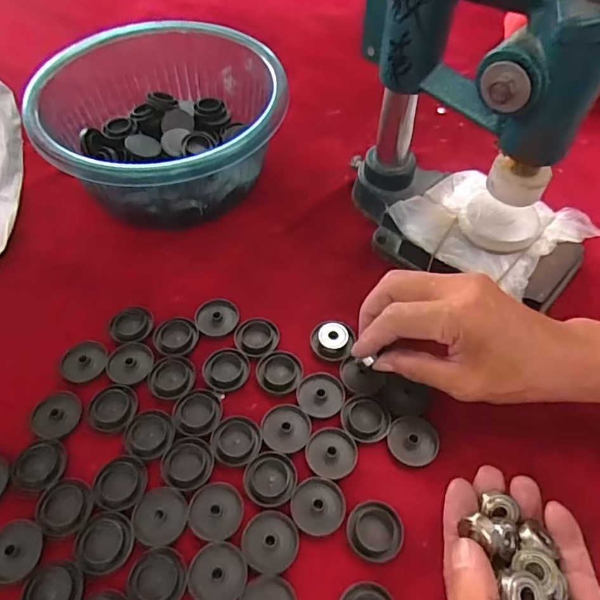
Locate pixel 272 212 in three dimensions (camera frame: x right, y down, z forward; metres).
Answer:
(-0.025, -0.081, 0.449)

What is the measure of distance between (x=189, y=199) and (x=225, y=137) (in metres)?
0.10

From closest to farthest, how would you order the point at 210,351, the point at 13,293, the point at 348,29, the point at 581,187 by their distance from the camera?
the point at 210,351
the point at 13,293
the point at 581,187
the point at 348,29

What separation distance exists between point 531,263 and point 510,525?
19.9cm

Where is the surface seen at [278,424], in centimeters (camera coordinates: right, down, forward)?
(-1.4, 8.4, 32.9)

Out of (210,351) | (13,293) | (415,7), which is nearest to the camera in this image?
(415,7)

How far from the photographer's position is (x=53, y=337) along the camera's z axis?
0.37m

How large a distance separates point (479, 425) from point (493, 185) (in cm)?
16.7

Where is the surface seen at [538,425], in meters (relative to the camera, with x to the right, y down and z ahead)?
(0.162, 0.085, 0.332)

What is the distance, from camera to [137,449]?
0.32 m

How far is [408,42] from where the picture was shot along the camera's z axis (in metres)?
0.32

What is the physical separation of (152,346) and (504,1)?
315mm

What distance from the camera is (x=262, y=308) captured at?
0.39 metres

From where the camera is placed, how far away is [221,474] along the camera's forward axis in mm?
311

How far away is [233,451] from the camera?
1.049 ft

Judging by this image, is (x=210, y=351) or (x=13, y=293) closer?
(x=210, y=351)

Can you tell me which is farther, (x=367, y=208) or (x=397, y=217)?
(x=367, y=208)

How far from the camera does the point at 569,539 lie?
0.26 meters

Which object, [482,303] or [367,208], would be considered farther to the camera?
[367,208]

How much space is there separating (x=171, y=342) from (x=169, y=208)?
117 mm

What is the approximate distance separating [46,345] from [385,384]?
25.5cm

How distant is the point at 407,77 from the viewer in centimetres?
33.8

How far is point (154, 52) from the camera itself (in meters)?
0.48
